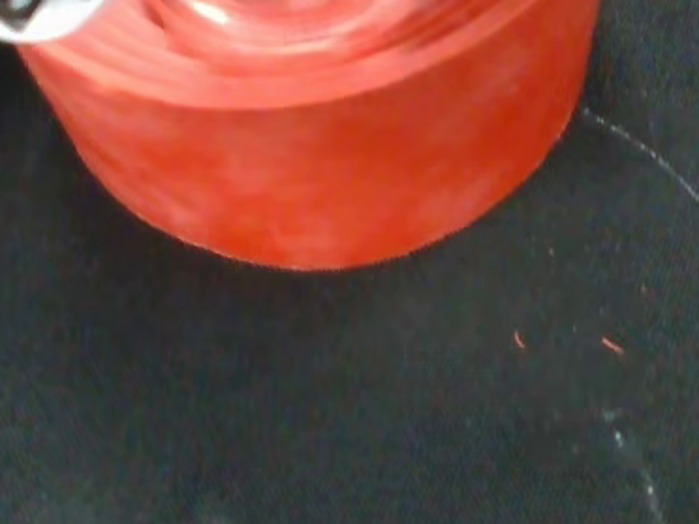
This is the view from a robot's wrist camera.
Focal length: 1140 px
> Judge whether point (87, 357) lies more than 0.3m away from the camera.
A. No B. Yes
A
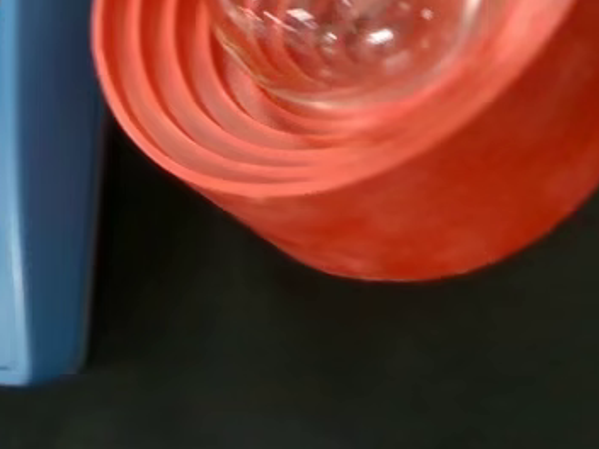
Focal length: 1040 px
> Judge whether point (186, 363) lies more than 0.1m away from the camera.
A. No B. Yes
B
